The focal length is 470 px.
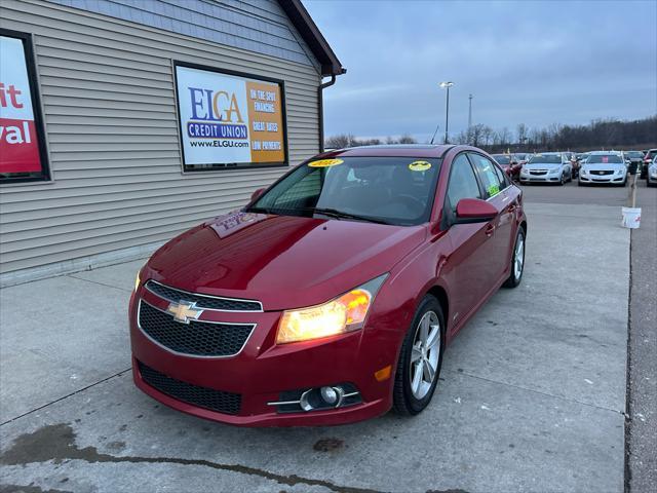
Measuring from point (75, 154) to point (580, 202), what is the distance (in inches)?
548

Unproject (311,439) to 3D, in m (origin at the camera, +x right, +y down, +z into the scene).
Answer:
(-0.09, 1.06, 2.61)

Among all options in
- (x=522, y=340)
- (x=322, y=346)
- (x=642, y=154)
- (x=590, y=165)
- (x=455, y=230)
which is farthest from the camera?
(x=642, y=154)

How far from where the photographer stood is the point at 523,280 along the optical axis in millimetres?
5664

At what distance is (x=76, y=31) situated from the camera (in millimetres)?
5867

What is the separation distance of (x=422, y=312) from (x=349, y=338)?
0.60 m

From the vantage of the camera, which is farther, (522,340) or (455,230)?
(522,340)

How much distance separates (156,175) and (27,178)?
6.11ft

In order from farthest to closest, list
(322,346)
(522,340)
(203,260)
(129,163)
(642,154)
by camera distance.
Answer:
(642,154)
(129,163)
(522,340)
(203,260)
(322,346)

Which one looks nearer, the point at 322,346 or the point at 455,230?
the point at 322,346

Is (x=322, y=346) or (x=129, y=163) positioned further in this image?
(x=129, y=163)

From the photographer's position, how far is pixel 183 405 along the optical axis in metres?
2.48

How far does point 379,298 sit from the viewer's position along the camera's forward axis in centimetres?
240

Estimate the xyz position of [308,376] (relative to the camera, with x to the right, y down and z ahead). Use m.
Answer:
(-0.10, 0.62, 2.26)

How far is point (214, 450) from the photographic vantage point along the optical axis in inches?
99.3

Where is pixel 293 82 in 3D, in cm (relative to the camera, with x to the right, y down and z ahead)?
(-72, -335, 966)

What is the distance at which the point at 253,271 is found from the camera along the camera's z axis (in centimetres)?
251

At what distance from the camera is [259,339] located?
7.33 ft

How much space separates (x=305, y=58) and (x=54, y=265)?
6.53m

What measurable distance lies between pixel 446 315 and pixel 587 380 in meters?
1.10

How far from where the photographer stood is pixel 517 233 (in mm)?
5109

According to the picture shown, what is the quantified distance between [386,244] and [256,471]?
1.38 metres

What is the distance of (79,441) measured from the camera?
263cm
